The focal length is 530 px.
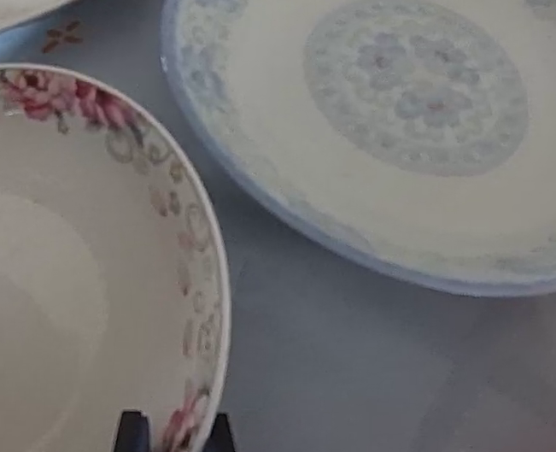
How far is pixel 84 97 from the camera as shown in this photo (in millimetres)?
146

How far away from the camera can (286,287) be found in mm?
152

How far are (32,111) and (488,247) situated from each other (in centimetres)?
14.8

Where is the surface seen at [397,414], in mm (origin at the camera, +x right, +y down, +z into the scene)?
(35, 51, 137)

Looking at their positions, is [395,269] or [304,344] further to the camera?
[304,344]

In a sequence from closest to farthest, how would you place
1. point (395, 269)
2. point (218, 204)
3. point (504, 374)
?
point (395, 269)
point (504, 374)
point (218, 204)

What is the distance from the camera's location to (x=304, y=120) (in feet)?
0.558

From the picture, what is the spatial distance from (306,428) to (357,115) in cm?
10.0

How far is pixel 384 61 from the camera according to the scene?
18.3 cm

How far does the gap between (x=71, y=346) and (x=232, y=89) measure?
0.313ft

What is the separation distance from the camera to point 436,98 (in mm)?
176

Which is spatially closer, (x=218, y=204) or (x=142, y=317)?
(x=142, y=317)

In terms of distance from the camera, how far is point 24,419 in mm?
131

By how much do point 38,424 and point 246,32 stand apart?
14.9 centimetres

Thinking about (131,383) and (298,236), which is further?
(298,236)

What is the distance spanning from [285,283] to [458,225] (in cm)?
5.6

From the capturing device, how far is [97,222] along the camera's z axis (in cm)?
15.0

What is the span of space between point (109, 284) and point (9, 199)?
0.050m

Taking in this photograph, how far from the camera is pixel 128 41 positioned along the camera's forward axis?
19.4cm

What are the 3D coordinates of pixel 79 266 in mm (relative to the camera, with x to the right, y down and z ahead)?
(-59, 11, 148)

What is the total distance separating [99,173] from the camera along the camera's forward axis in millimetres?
151

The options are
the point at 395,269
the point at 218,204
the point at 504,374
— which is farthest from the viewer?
the point at 218,204

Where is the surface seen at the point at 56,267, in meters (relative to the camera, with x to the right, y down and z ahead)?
(-0.067, 0.012, 0.148)
